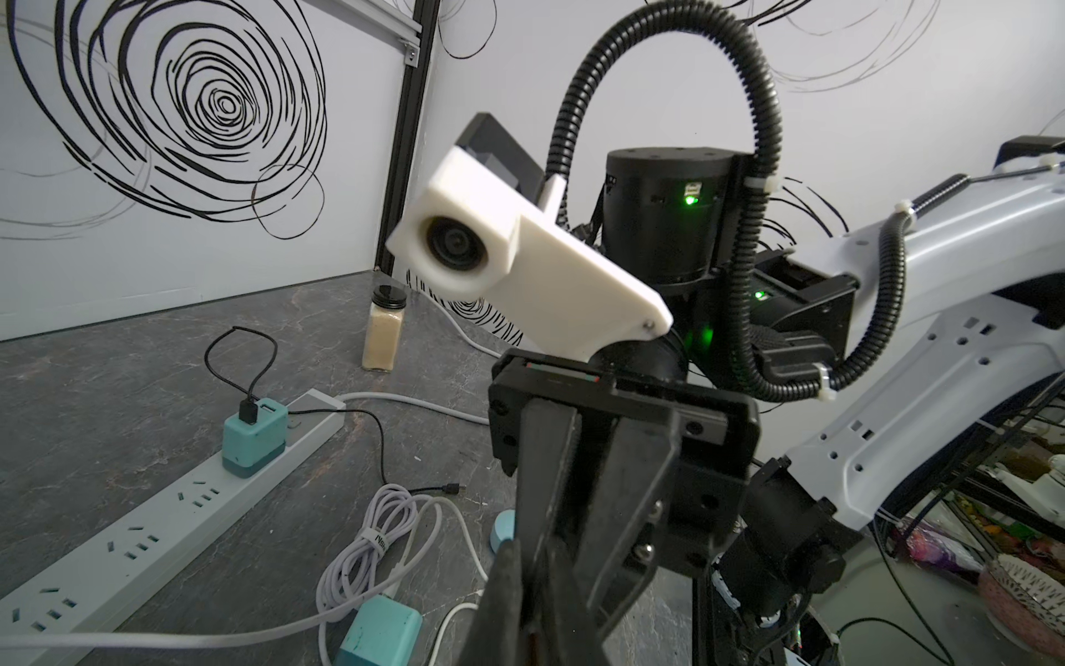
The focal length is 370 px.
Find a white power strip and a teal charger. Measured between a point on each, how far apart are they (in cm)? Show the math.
White power strip: pixel (90, 590), depth ≈ 21.8 cm
Teal charger: pixel (253, 442), depth ≈ 28.9 cm
Offset across the image ≈ 7.6 cm
Depth offset = 28.9 − 21.8 = 7.1 cm
Total distance = √(offset across the image² + depth offset²) = √(7.6² + 7.1²) = 10.4 cm
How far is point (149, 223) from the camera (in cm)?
46.3
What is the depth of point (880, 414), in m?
0.327
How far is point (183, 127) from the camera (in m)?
0.458
